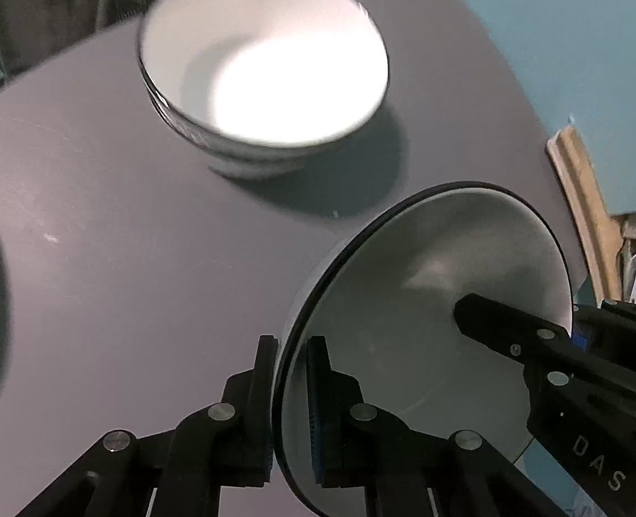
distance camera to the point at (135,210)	7 inches
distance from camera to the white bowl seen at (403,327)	5 inches
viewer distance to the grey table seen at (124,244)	7 inches
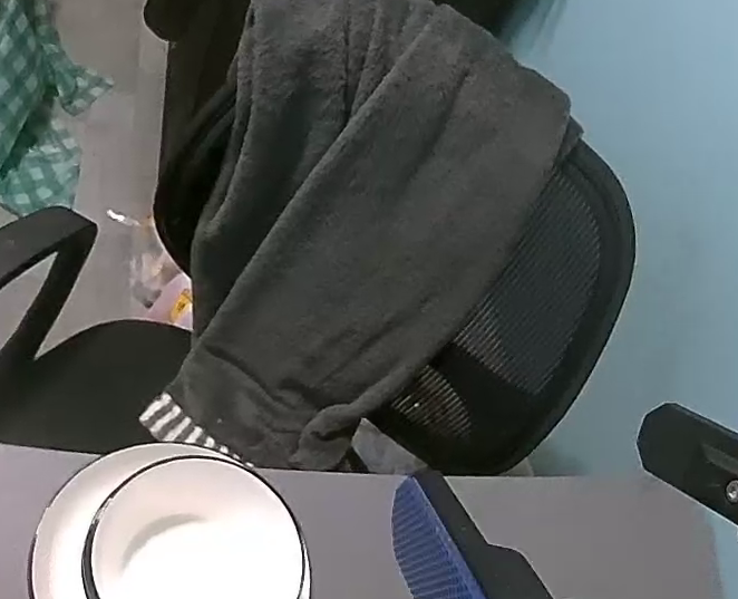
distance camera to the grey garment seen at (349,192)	23 inches
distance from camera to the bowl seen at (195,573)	12 inches
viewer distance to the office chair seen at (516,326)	24 inches
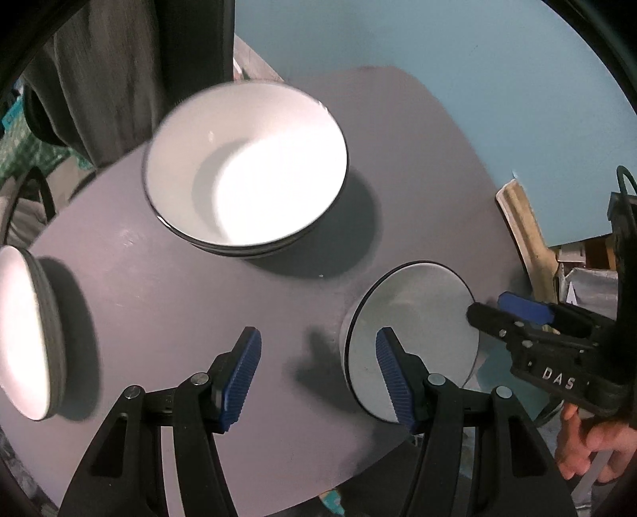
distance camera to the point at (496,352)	9 inches
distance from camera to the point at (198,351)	6 inches
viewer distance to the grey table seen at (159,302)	6 inches
